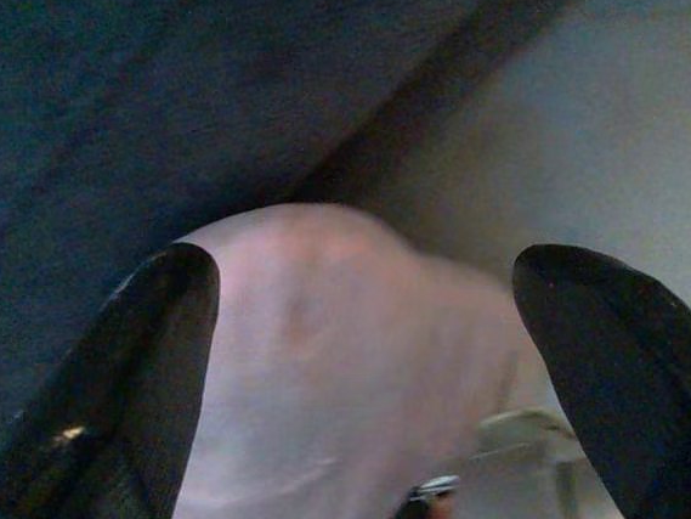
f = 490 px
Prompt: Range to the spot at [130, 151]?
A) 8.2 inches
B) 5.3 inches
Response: B

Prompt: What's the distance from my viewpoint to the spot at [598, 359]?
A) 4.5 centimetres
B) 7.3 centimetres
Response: B

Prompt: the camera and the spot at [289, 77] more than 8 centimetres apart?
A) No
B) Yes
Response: B

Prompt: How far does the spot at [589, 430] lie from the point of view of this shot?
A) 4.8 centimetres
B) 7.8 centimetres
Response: B

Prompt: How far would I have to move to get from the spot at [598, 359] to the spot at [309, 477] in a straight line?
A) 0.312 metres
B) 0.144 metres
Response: B

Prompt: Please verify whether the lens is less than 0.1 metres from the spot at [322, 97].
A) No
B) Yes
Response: A

